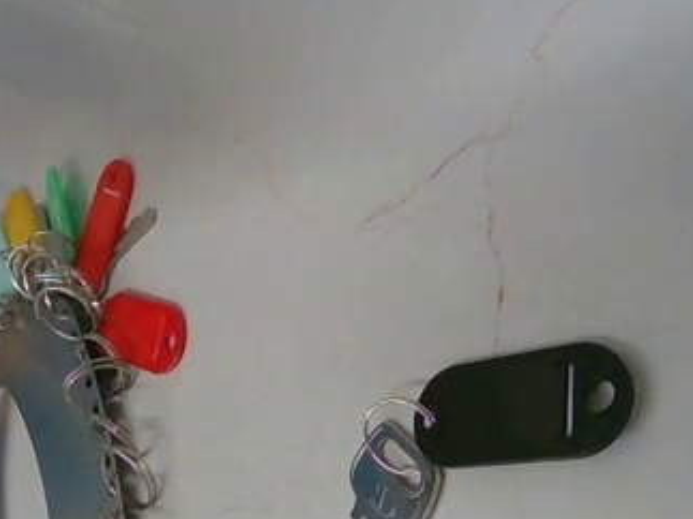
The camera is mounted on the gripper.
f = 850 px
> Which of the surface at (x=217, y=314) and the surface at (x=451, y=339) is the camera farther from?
surface at (x=217, y=314)
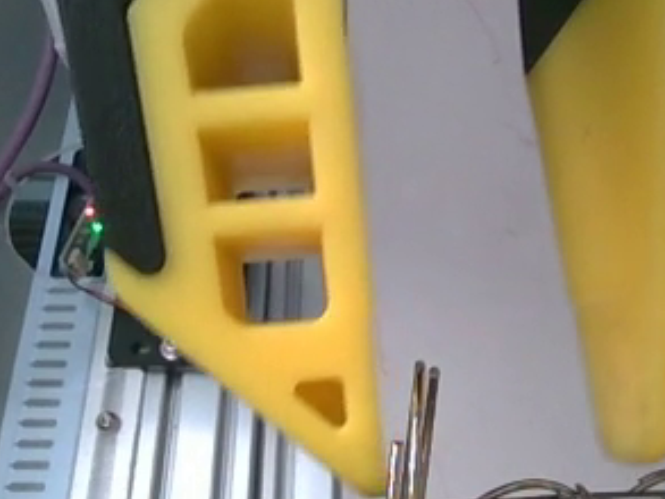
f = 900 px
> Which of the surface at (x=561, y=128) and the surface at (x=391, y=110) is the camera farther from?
surface at (x=391, y=110)
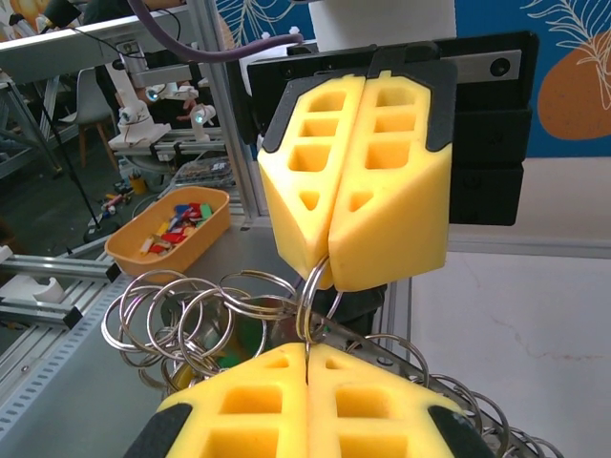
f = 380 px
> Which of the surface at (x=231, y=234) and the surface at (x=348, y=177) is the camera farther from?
surface at (x=231, y=234)
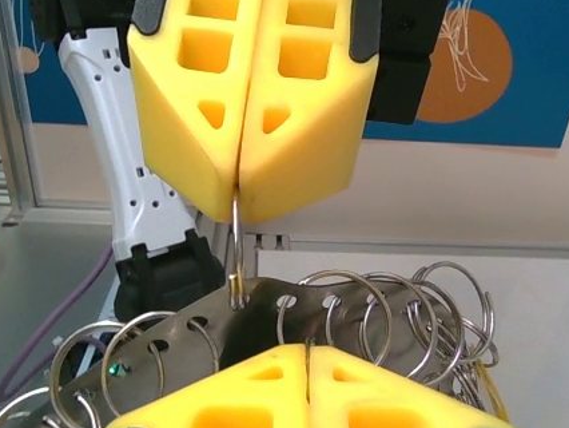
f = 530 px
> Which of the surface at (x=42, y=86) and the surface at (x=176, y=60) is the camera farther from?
surface at (x=42, y=86)
